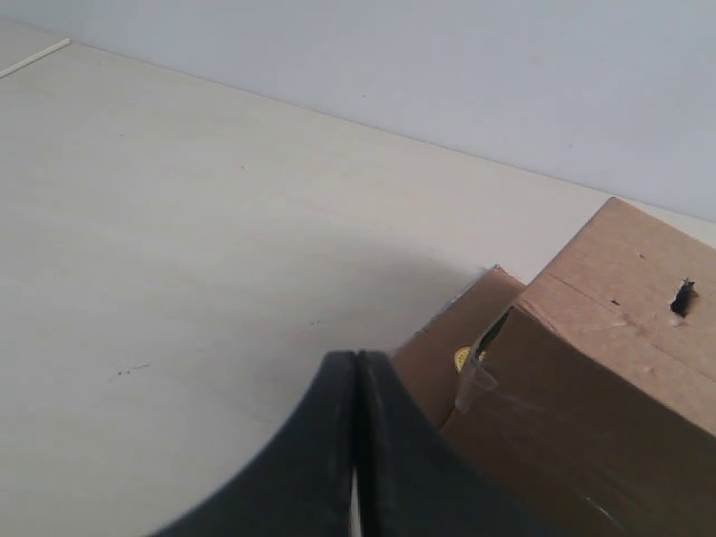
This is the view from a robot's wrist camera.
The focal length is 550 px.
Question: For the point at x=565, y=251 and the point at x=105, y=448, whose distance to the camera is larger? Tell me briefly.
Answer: The point at x=565, y=251.

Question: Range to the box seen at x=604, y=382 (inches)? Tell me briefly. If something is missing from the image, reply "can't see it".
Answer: Close to 9.9 inches.

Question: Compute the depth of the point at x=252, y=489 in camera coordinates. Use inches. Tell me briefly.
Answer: The camera is 2.7 inches from the point at x=252, y=489.

